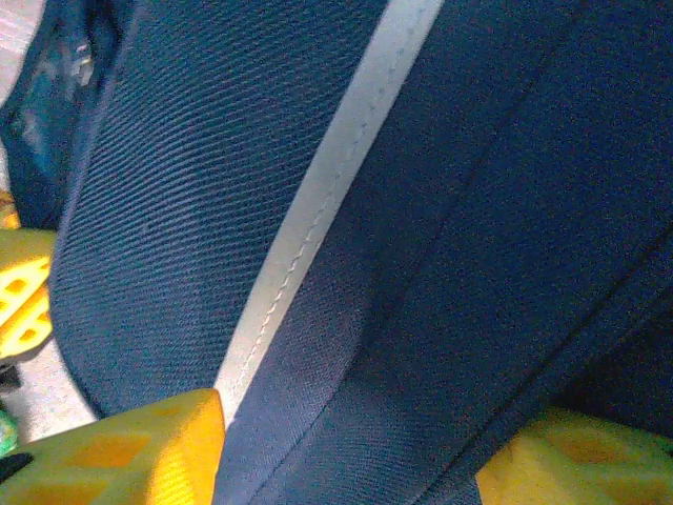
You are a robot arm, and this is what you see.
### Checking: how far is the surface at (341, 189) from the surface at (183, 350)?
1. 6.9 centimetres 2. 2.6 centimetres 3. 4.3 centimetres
1.

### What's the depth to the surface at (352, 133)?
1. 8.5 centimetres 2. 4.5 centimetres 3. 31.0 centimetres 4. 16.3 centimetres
1.

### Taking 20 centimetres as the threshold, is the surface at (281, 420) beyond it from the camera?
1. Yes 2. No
2.

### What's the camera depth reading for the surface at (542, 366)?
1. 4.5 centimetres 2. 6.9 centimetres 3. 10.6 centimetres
2.

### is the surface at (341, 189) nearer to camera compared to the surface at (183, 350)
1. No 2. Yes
2.

